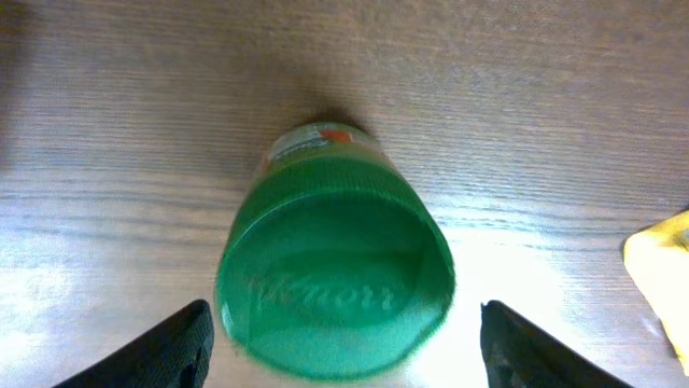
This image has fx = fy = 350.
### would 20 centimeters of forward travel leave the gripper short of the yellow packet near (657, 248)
No.

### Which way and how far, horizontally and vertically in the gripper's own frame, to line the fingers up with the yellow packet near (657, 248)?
It's 0.182 meters to the right and 0.041 meters down.

